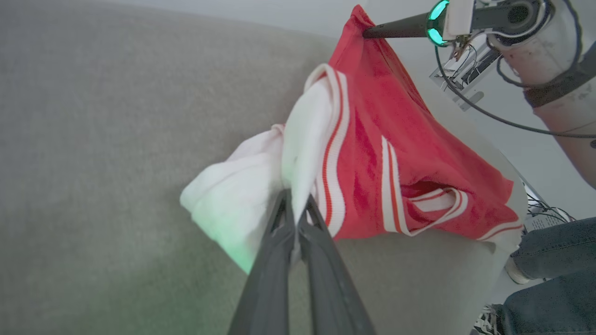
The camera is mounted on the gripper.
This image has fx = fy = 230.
Between point (472, 196) and point (134, 82), the one more in the foreground is point (134, 82).
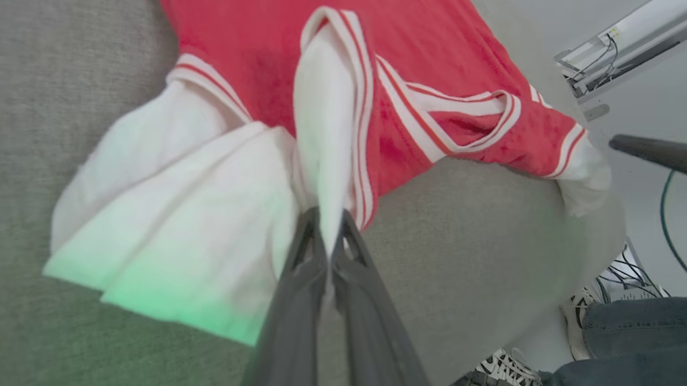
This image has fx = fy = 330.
Between point (319, 56) and point (391, 21), the one more in the foreground is point (319, 56).
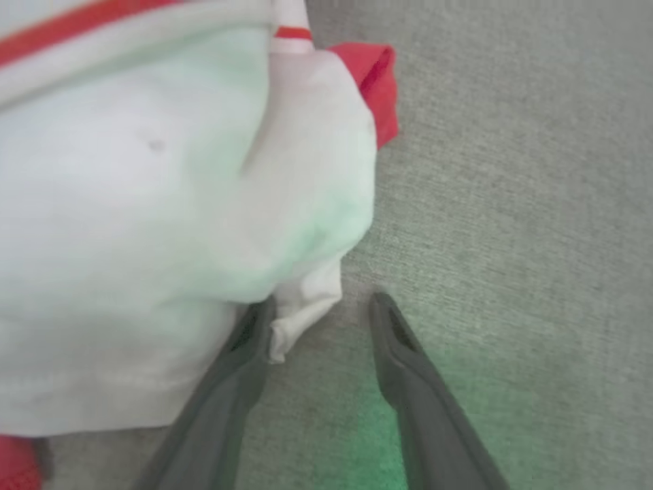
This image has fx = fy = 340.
Between point (426, 265) and point (407, 407), the one more in the foreground is point (407, 407).
